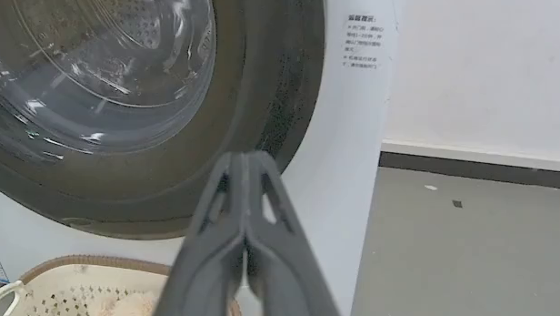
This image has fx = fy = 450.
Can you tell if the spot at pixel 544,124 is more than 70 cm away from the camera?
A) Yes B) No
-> A
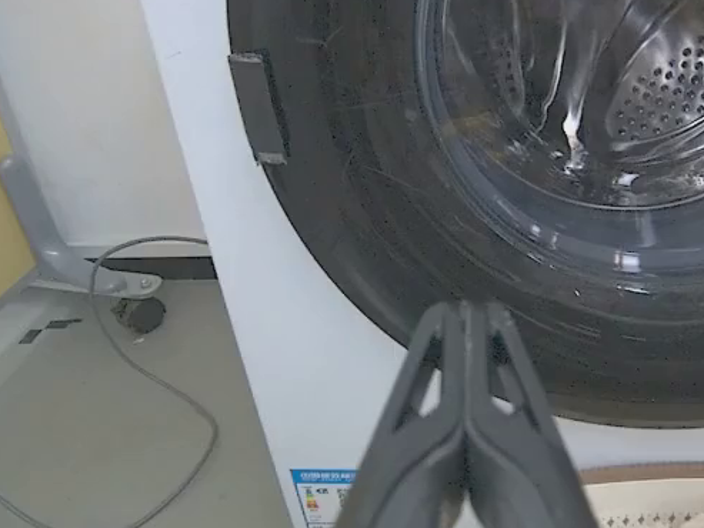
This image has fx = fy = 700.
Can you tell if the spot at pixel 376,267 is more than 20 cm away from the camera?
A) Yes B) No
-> A
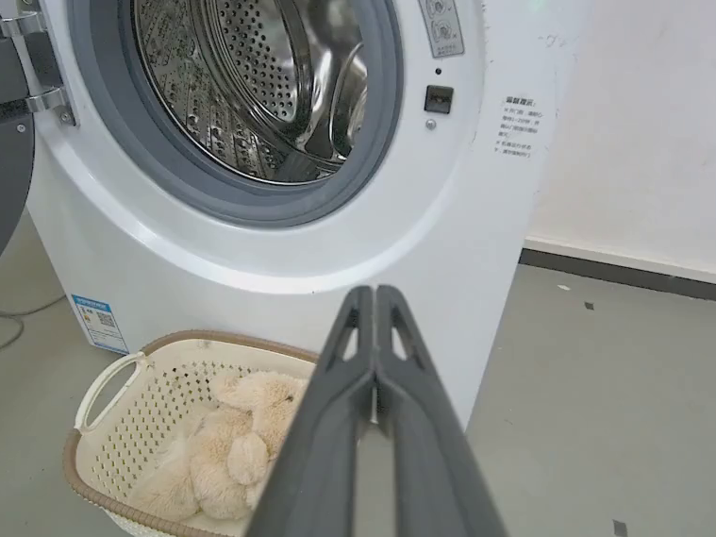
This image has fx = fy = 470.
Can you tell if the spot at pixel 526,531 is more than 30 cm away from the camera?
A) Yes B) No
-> A
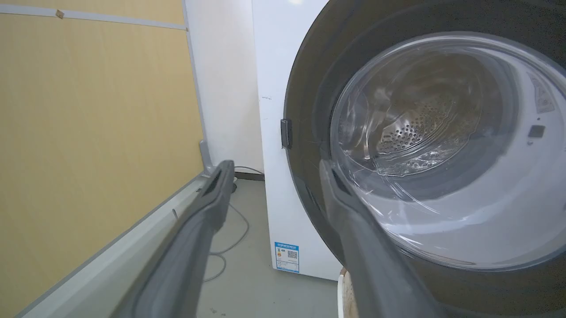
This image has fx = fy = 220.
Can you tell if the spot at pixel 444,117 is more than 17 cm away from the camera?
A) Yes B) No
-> A
